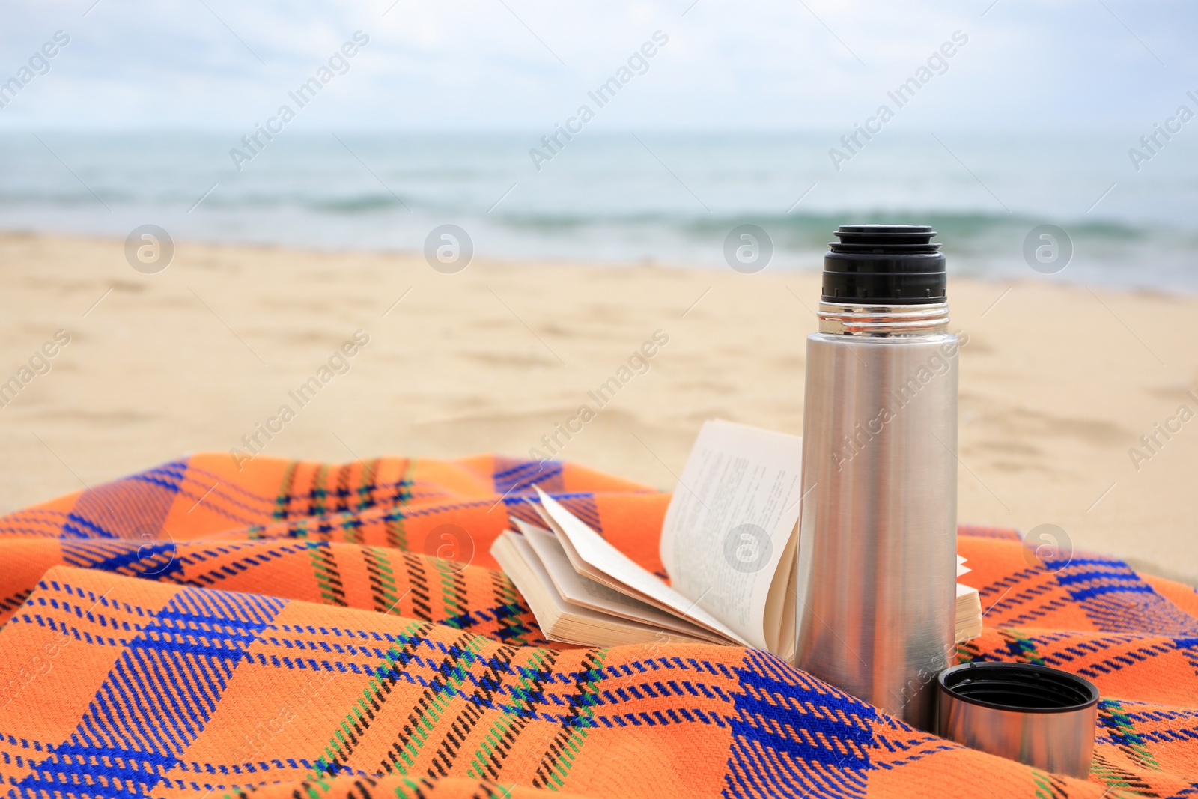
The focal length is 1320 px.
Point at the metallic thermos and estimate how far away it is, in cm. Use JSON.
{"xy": [878, 473], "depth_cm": 58.6}
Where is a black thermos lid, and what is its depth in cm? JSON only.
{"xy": [884, 266], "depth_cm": 57.7}
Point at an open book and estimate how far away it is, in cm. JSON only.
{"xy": [696, 557], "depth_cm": 74.3}
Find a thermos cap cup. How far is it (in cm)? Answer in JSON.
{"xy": [1021, 714], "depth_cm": 56.3}
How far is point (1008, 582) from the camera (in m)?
0.81
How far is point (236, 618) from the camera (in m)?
0.66
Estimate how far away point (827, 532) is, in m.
0.60
